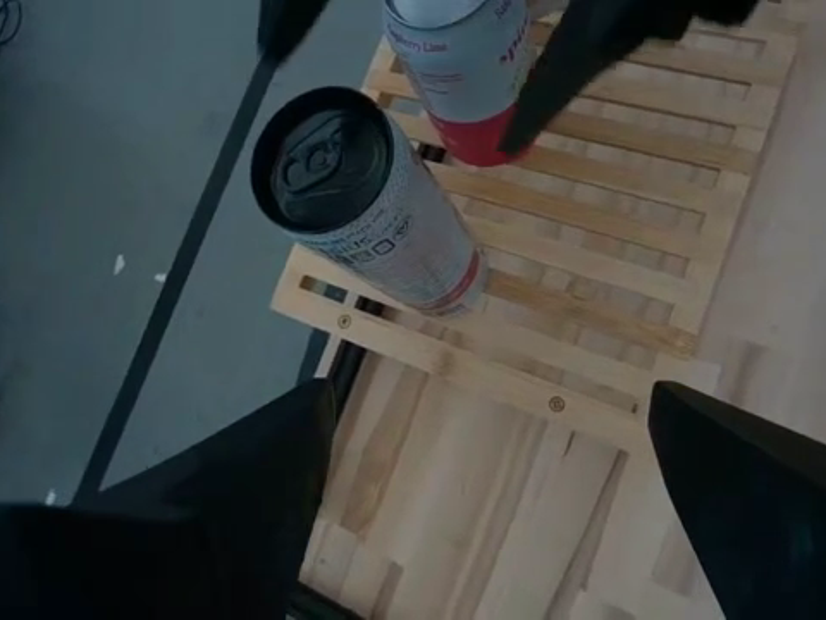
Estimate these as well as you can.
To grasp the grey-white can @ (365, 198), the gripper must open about 5cm.
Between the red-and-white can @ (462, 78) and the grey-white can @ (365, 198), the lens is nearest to the grey-white can.
